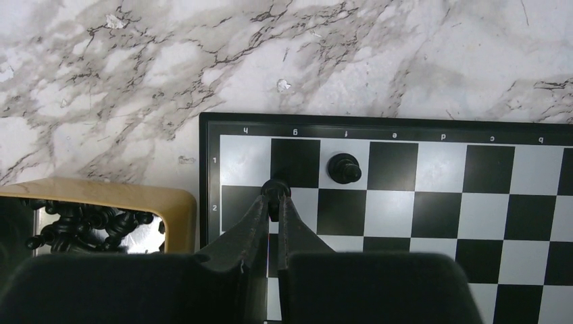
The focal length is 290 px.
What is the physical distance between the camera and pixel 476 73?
0.651ft

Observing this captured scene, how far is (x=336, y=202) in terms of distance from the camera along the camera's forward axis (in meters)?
0.192

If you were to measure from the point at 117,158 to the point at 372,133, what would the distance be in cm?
17.7

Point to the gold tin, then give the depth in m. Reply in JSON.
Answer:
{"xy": [179, 202], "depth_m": 0.186}

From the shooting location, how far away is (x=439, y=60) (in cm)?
19.7

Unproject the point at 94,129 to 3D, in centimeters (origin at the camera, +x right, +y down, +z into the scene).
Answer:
(-13.7, -2.5, 20.4)

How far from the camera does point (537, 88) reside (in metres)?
0.199

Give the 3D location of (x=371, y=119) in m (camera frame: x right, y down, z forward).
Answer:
(0.053, -0.030, 0.187)

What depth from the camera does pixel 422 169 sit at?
18.9cm

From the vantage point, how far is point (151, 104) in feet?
0.662

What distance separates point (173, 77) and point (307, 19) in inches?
3.88

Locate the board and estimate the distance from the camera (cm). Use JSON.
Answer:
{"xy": [405, 122], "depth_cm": 18.7}

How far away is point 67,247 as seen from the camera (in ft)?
0.645

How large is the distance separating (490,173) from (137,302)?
8.53 inches

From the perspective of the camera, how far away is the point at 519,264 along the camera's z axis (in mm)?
197

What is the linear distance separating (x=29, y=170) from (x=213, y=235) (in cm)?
14.3
